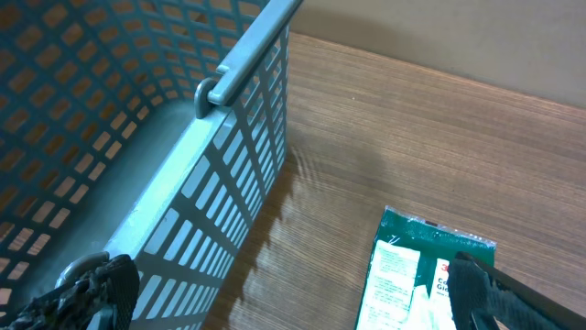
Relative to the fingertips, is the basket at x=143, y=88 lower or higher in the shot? Higher.
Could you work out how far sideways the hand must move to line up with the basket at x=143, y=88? 22.4 cm to the left.
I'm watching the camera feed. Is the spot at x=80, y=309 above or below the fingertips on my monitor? Below.
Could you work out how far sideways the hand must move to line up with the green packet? 14.8 cm to the right.
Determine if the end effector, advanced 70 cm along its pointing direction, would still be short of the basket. Nope.
